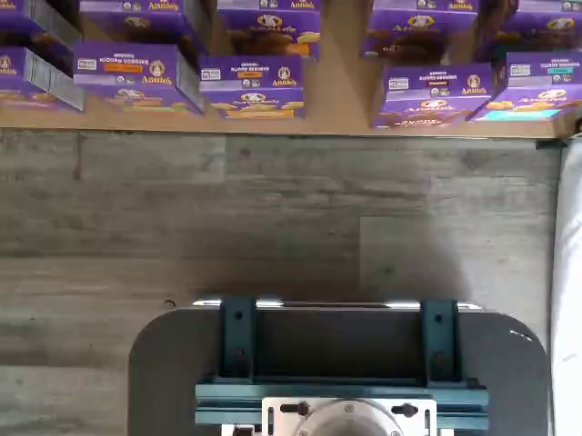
Between the spot at (563, 191) and the spot at (412, 205), how far is it? Use inches.
10.0

What's the depth to the spot at (519, 44)? Use inches.
30.7

From where the camera stands, is the spot at (464, 349) or the spot at (263, 171) closer?
spot at (464, 349)

Say how far the spot at (519, 44) is from the spot at (184, 232). Use inches.
24.6

